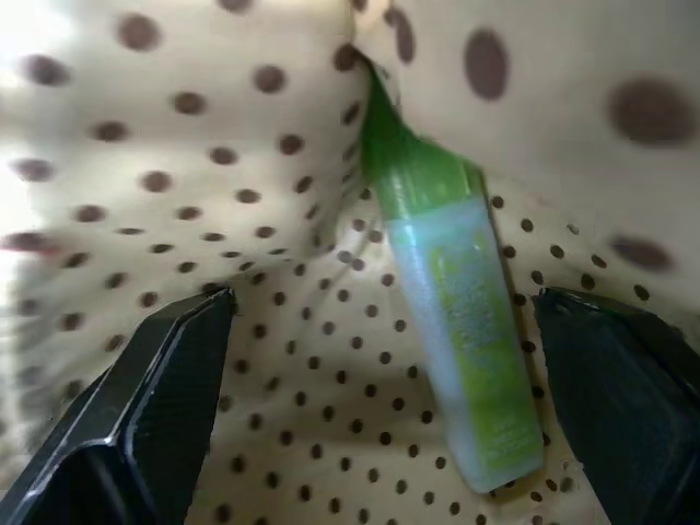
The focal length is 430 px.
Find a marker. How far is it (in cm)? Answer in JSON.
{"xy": [455, 327], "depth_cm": 10.3}
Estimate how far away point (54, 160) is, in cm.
6.7
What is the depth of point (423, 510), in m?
0.115
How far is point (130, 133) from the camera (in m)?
0.068
